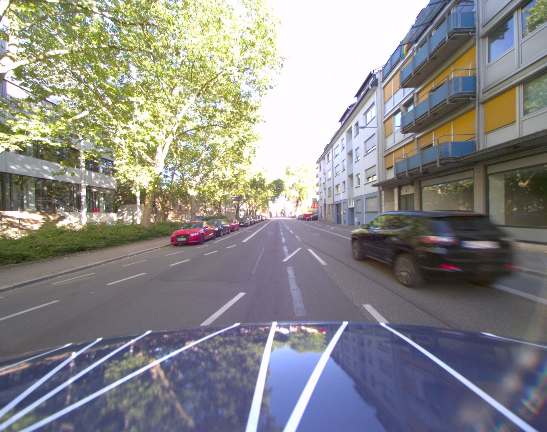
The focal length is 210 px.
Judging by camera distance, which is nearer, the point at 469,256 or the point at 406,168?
the point at 469,256

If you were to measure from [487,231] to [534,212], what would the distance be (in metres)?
16.0

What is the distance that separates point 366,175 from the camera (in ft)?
67.3

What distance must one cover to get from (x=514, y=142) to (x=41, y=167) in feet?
106

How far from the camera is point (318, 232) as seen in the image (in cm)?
1982

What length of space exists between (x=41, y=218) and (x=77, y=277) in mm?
13266

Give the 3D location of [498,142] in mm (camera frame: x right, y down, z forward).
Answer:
(8911, -2890, 8202)

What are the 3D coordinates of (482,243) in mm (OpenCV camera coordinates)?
(2921, 379, 2886)

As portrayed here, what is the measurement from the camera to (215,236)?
1532 centimetres

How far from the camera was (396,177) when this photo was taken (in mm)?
12640

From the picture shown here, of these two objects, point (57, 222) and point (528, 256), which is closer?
point (528, 256)

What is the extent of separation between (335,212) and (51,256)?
30.1 m

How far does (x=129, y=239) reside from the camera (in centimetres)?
1233

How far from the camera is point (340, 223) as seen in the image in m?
30.9

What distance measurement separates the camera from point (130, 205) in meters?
37.2

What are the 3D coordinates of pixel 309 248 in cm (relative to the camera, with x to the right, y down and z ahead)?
(183, 161, 1041)

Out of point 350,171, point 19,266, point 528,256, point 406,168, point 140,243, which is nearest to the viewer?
point 528,256

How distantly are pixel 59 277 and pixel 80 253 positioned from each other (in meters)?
3.83

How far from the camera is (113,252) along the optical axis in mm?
10526

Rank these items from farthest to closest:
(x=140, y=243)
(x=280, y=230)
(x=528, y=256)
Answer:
(x=280, y=230)
(x=140, y=243)
(x=528, y=256)

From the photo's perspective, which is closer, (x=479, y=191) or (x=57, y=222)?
(x=479, y=191)

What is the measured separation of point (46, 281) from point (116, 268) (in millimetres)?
1789

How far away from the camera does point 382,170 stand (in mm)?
17058
